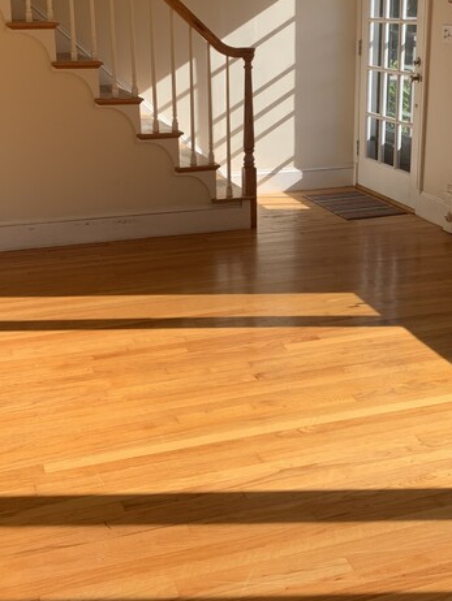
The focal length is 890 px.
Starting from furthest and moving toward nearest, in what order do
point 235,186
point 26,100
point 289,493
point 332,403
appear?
point 235,186, point 26,100, point 332,403, point 289,493

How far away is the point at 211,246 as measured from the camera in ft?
18.6

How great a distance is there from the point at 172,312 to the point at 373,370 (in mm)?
1162

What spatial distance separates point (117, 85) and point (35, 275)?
5.14 ft

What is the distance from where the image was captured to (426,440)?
3.22 m

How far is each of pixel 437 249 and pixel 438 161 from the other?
810mm

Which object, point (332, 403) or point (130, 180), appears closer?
point (332, 403)

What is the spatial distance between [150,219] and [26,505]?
3.18 metres

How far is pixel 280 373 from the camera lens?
379cm

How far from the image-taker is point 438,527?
2716mm

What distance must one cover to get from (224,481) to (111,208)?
10.2ft

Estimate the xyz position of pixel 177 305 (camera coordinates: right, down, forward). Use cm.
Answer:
(-24, 2, 461)

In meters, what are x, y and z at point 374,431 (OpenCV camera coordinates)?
(0.54, 0.48, 3.30)

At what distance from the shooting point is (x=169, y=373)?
3.83 meters

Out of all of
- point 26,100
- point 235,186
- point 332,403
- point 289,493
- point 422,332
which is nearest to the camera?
point 289,493

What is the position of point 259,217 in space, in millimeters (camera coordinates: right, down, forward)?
(241, -590, 6325)

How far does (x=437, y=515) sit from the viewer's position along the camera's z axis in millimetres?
2777

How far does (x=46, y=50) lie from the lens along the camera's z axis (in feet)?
17.4

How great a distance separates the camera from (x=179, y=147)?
598 centimetres

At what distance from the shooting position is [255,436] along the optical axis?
3.29 metres

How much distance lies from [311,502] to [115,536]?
0.62 meters

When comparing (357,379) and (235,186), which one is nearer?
(357,379)

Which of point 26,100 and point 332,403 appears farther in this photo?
point 26,100
